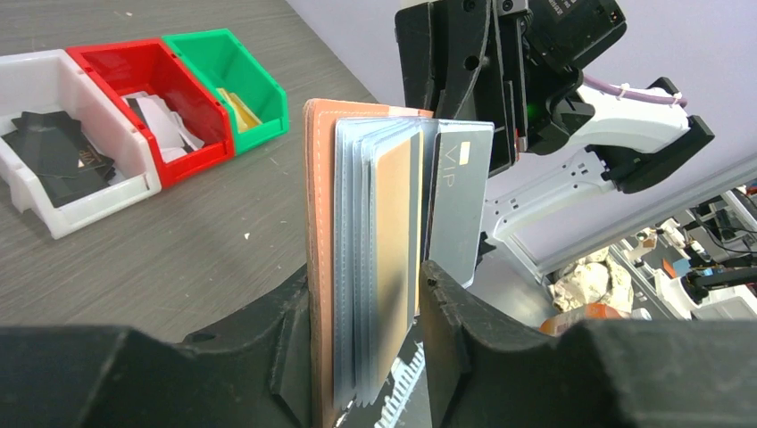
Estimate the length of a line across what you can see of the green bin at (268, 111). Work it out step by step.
True size ~ 18.4 cm
Opposite edges: (202, 32), (271, 139)
Apparent size = sqrt((271 - 202)**2 + (139 - 32)**2) = 127 px
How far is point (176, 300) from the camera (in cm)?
44.3
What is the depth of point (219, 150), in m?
0.534
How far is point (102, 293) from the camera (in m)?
0.402
